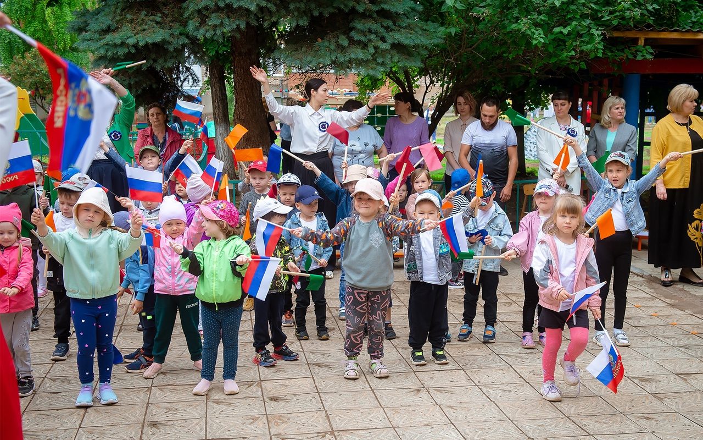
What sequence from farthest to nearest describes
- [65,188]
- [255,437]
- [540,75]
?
1. [540,75]
2. [65,188]
3. [255,437]

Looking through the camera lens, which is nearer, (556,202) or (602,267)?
(556,202)

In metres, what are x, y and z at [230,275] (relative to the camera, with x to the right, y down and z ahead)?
(-0.88, 0.40, 5.07)

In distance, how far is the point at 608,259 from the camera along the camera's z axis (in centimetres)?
616

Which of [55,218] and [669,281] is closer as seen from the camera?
[55,218]

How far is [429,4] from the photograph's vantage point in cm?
918

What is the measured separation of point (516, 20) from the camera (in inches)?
336

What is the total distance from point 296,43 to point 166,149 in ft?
6.87

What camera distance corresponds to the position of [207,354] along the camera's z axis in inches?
203

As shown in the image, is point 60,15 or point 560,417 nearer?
point 560,417

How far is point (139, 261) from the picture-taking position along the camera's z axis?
562 centimetres

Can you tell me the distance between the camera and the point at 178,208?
17.7 ft

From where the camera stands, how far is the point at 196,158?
10.2 meters

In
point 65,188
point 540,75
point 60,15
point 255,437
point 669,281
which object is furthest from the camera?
point 60,15

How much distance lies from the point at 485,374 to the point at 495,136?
3554mm

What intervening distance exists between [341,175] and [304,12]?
199 cm

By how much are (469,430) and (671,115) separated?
4923 mm

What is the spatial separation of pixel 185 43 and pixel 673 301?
638cm

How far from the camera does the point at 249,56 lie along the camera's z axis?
31.4 feet

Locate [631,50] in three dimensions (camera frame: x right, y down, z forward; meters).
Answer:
(3.60, -2.18, 8.91)

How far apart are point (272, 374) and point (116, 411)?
1246 millimetres

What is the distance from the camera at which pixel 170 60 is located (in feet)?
27.7

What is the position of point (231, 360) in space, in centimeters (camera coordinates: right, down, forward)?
(-91, 106, 525)
